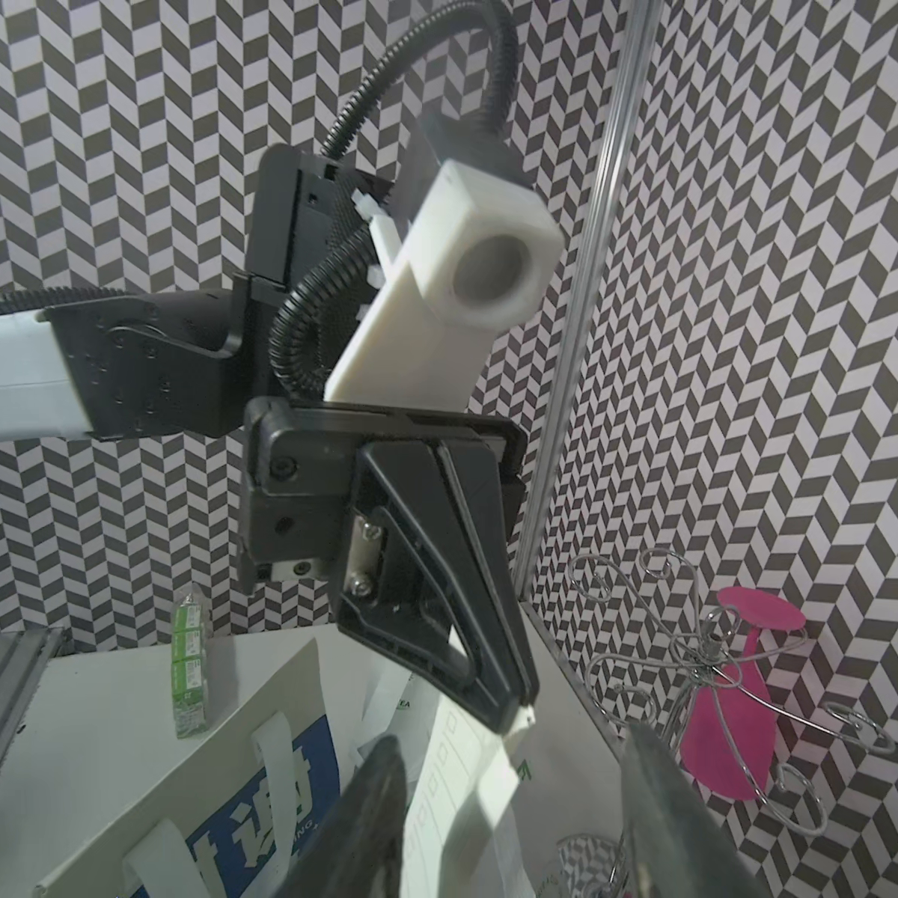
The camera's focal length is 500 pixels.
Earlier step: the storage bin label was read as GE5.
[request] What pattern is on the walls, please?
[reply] Grey and white zigzag chevrons
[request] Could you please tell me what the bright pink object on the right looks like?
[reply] A pink plastic goblet, upside down
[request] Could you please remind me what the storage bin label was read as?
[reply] The storage bin label was read as GE5.
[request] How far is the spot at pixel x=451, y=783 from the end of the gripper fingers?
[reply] 60 mm
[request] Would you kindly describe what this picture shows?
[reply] A black robotic gripper on an arm holds a piece of white paper or packaging above a white table with a paper bag, a green and white package and a curly metal rack, in front of patterned walls.
